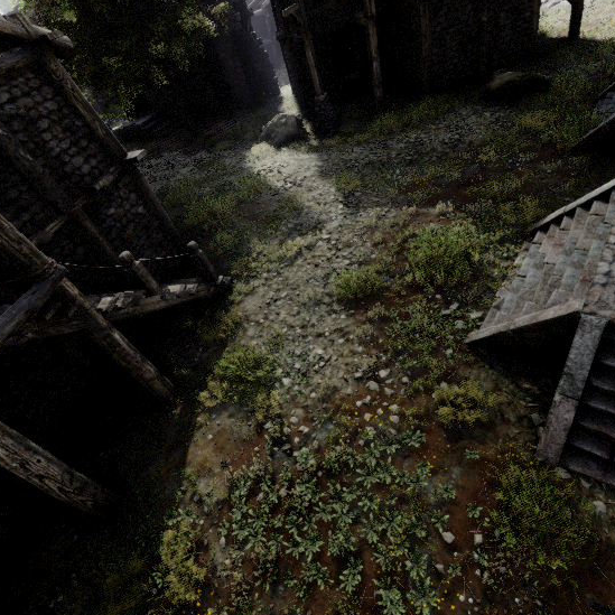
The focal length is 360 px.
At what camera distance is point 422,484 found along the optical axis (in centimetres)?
571

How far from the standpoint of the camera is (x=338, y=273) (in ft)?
32.2

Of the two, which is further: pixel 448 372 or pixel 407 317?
pixel 407 317

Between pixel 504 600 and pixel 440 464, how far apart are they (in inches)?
68.3

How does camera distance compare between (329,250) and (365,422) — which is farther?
(329,250)

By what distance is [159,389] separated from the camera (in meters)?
8.01

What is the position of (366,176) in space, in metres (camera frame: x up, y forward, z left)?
(4.99, 13.51, -2.26)

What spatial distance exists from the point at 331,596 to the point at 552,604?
2.75 meters

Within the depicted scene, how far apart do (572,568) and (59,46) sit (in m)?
13.8

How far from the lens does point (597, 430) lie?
16.8 ft

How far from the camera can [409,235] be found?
10088 mm

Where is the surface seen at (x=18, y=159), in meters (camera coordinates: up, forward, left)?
(3.13, 7.48, 6.10)

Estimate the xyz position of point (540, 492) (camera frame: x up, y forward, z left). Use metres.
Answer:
(-2.64, 5.21, -3.34)

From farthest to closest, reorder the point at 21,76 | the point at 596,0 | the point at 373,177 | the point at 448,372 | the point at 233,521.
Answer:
the point at 596,0 → the point at 373,177 → the point at 21,76 → the point at 448,372 → the point at 233,521

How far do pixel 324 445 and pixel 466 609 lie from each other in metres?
2.92

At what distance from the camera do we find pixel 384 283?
8997mm

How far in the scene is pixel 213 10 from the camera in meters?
19.7

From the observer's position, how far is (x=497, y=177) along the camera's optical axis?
35.2 ft

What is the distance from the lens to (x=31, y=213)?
7.79 metres

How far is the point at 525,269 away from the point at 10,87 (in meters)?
11.7

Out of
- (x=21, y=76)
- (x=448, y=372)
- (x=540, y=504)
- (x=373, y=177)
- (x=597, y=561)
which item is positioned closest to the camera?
(x=597, y=561)

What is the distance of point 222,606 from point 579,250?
8353mm

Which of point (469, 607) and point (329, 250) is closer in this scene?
point (469, 607)
